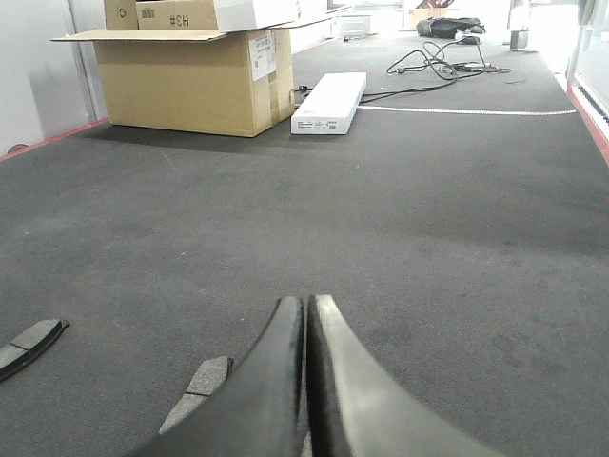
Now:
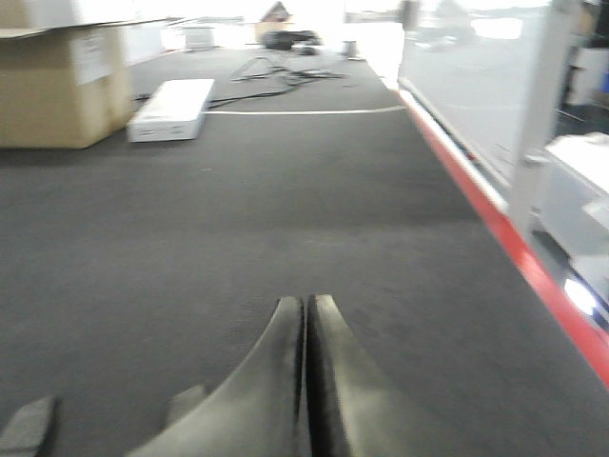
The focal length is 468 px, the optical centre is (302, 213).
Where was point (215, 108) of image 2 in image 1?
[368, 102]
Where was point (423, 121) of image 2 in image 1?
[598, 130]
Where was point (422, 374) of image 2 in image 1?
[567, 414]
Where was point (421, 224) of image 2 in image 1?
[583, 251]
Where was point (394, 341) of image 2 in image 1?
[540, 374]
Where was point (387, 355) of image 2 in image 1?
[531, 387]
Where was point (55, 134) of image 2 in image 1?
[229, 122]
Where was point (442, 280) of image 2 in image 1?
[602, 318]
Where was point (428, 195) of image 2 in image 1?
[595, 219]
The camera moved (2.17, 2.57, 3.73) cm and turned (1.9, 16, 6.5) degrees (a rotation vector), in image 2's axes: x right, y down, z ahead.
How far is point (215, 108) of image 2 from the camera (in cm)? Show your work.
Same point in image 1: (368, 102)
Lens distortion: small
With the camera's turn undone = (368, 102) rotated by (-1.9, -16, -6.5) degrees = (225, 119)
Parallax in y = 119 - 108 = 11 px
Pixels from centre = 119 - 213 = -94 px
Depth = (focal length * move down - pixels from centre * move ahead) / parallax = (468 * 2.57 - (-94) * 3.73) / 11 = (1202.76 - (-350.62)) / 11 = 1553.38 / 11 = 141.2 cm
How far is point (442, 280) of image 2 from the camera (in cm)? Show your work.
Same point in image 1: (602, 318)
Lens distortion: small
With the camera's turn undone = (602, 318) rotated by (-1.9, -16, -6.5) degrees = (453, 297)
Parallax in y = 297 - 280 = 17 px
Pixels from centre = 297 - 213 = 84 px
Depth = (focal length * move down - pixels from centre * move ahead) / parallax = (468 * 2.57 - 84 * 3.73) / 17 = (1202.76 - 313.32) / 17 = 889.44 / 17 = 52.3 cm
